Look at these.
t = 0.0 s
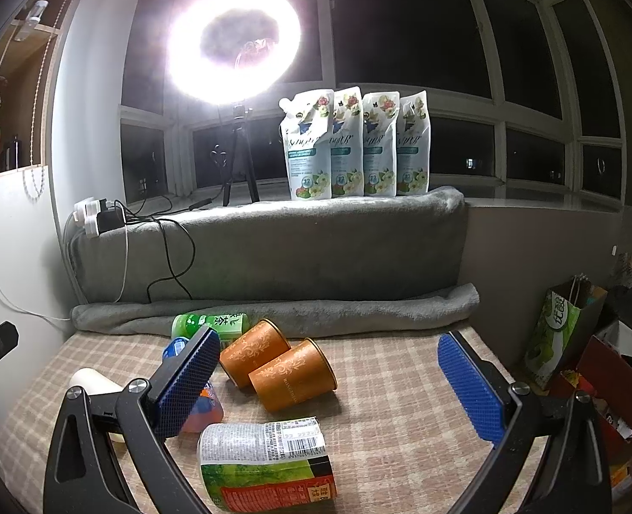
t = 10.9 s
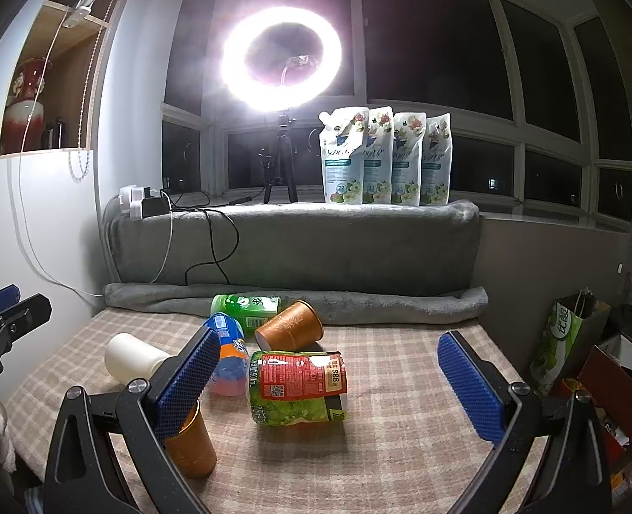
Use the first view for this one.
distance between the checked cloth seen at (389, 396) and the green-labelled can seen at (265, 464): 188 millimetres
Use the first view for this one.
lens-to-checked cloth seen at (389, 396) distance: 278 millimetres
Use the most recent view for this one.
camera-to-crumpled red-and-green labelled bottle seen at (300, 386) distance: 227 millimetres
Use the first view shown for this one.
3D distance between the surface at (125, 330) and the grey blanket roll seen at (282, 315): 334 millimetres
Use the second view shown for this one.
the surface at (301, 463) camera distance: 199 millimetres
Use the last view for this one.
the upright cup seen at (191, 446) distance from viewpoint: 161 millimetres
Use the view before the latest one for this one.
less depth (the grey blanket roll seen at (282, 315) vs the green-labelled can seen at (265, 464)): the green-labelled can
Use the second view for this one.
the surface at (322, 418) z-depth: 229 millimetres
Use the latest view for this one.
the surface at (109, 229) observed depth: 504 millimetres
